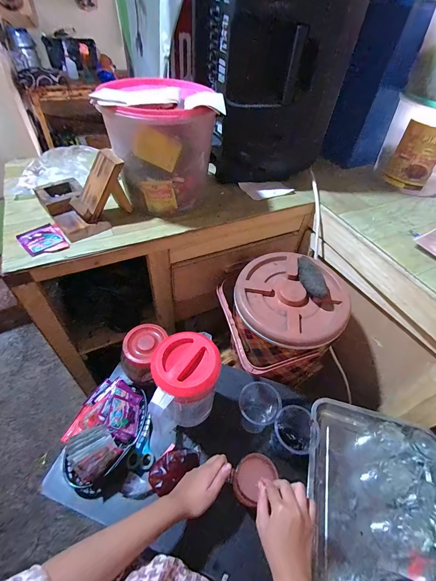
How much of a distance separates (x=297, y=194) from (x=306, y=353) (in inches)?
17.72

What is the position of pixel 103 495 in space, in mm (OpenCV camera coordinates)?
(-232, 416, 557)

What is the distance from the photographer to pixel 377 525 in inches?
21.02

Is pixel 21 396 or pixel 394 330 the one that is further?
pixel 21 396

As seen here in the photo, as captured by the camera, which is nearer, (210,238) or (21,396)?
(210,238)

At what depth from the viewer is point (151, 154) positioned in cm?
58.4

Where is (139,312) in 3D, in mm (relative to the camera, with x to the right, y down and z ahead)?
(-245, 69, 859)

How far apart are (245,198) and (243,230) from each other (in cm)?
11.4

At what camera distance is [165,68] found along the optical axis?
100.1 cm

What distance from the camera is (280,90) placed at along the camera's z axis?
64.5 cm

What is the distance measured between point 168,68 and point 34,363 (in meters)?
1.452

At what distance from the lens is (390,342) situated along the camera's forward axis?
2.333 ft

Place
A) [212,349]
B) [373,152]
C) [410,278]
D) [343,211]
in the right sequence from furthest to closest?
[373,152] → [343,211] → [410,278] → [212,349]

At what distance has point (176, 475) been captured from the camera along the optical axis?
0.548 metres

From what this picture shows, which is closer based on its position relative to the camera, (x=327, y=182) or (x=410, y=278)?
(x=410, y=278)

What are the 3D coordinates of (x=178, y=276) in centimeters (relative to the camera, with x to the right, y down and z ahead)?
(-10.6, -3.7, 75.1)

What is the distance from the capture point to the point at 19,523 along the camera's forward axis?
40.15 inches

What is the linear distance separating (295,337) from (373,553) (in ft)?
1.387

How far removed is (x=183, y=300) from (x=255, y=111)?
1.735 feet

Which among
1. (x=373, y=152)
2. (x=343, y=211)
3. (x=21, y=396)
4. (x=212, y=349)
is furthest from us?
(x=21, y=396)

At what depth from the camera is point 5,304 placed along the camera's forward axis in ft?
5.036

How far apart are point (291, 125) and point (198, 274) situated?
1.482 feet

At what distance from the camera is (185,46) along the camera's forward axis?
977 millimetres
